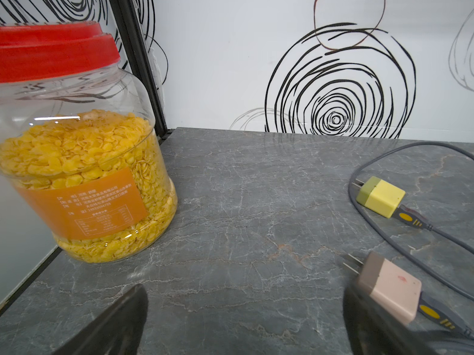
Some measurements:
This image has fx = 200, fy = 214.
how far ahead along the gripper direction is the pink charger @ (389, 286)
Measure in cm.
5.6 cm.
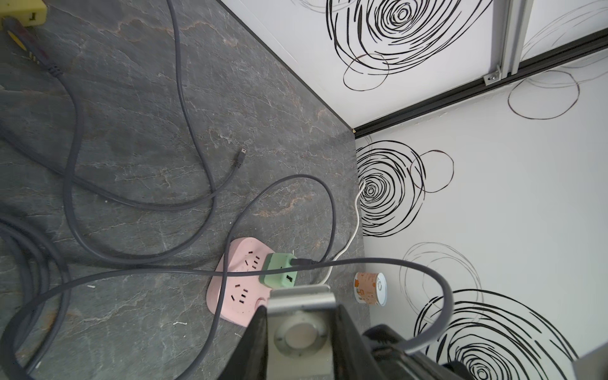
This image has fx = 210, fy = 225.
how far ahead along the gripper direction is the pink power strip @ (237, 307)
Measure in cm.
11.2 cm.
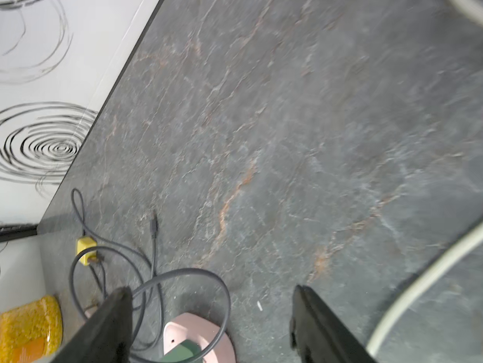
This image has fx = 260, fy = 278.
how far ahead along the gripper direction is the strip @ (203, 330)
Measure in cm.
11.7 cm.
